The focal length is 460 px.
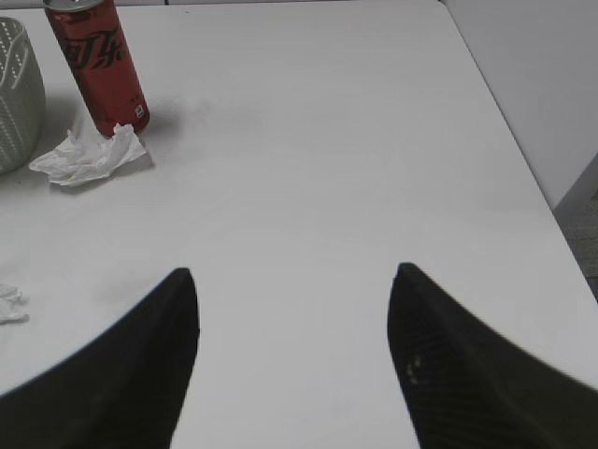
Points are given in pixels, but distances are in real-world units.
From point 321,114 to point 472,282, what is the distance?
254mm

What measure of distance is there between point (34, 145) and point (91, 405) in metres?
0.495

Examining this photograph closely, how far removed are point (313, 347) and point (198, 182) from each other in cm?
20.6

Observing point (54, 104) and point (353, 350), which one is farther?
point (54, 104)

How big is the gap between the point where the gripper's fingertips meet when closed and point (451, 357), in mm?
46

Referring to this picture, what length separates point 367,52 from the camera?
619mm

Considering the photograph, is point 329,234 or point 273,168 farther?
point 273,168

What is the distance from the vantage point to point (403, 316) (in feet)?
0.365

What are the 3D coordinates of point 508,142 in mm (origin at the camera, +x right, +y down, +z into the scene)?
(226, -71, 503)

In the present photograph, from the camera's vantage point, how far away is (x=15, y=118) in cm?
42.9

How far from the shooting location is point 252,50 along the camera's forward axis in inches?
24.41

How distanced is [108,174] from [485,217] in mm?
370

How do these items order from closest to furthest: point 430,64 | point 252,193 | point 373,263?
1. point 373,263
2. point 252,193
3. point 430,64

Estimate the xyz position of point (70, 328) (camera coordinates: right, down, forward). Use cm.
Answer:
(-17.9, 9.4, 36.0)

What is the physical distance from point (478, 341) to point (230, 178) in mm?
400

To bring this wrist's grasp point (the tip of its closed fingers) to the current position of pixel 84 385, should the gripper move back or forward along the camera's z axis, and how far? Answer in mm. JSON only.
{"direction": "back", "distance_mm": 54}

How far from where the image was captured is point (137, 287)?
0.384 m

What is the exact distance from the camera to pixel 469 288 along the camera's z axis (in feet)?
1.263

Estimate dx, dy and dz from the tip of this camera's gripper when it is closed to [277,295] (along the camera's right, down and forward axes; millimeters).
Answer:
(-18, 47, 260)

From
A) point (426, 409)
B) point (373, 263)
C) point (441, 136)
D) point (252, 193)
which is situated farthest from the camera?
point (441, 136)

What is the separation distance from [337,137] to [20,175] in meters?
0.329

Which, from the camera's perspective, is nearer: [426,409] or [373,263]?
[426,409]

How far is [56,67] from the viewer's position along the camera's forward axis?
589mm

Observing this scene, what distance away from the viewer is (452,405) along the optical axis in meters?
0.085

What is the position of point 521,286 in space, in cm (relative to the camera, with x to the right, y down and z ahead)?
(18.6, 6.7, 38.8)

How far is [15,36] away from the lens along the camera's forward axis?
0.475 metres

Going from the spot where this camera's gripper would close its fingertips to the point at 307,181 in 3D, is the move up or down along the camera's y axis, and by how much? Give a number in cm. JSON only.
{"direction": "up", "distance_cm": 5.1}
